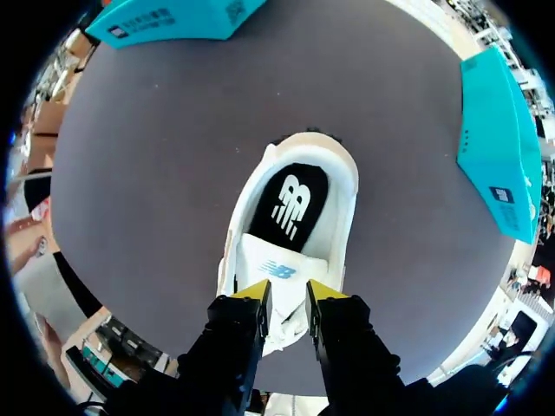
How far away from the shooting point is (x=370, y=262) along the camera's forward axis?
0.23 metres

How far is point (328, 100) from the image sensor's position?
189 millimetres

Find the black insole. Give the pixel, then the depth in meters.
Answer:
[290, 204], 0.170 meters

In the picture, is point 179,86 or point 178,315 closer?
point 179,86

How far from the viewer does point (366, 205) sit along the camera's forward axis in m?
0.22

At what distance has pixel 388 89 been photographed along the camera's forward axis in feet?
0.61

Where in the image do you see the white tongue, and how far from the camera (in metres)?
(279, 276), 0.127 metres

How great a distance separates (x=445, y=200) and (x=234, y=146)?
325 mm

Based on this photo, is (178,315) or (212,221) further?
(178,315)

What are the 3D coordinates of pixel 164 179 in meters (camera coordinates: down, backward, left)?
(-0.045, -0.200, 0.167)

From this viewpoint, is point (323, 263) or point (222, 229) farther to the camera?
point (222, 229)

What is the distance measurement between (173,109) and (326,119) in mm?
205

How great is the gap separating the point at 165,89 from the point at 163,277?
28.9cm

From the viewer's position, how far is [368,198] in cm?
21.4

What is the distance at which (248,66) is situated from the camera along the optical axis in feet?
0.57

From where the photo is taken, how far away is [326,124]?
0.641 feet

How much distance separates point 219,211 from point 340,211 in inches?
5.72

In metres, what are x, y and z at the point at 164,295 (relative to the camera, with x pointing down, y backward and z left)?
(0.141, -0.235, 0.214)

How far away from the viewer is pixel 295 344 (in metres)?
0.26
